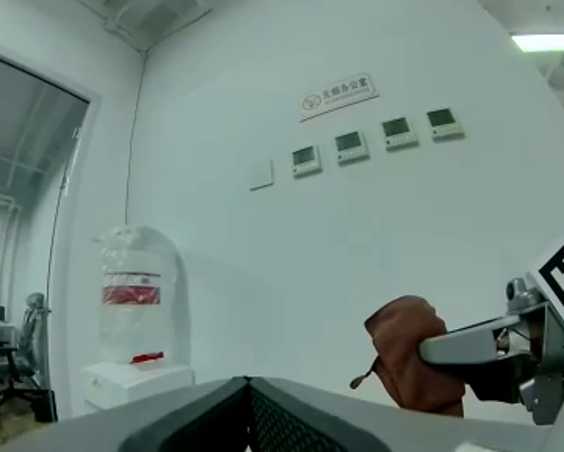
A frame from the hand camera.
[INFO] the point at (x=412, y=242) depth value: 549 millimeters
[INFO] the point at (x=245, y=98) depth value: 922 millimeters
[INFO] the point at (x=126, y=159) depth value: 1245 millimeters
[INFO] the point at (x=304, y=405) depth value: 70 millimeters
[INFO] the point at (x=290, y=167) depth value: 743 millimeters
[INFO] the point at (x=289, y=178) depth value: 734 millimeters
